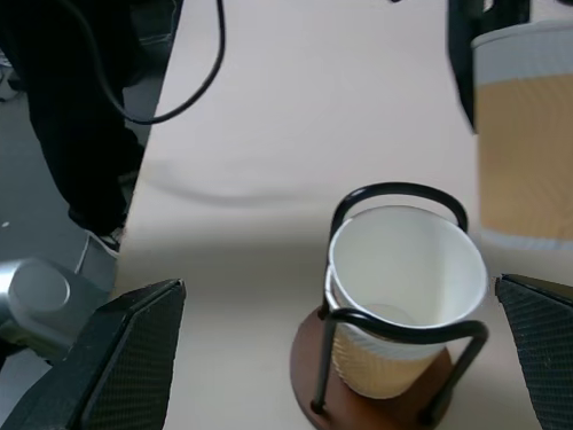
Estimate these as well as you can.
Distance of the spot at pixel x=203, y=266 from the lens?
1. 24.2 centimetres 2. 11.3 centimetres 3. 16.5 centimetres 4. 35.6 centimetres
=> 4. 35.6 centimetres
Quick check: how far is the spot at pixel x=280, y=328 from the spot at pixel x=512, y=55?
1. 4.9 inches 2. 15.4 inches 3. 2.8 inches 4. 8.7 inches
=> 4. 8.7 inches
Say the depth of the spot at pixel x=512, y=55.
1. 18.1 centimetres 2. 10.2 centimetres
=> 1. 18.1 centimetres
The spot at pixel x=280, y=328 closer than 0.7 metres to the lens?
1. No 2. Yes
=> 2. Yes
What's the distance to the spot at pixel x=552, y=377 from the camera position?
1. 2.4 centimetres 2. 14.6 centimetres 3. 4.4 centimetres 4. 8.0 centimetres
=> 4. 8.0 centimetres
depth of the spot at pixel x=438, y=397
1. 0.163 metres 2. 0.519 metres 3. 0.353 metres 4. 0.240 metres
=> 4. 0.240 metres
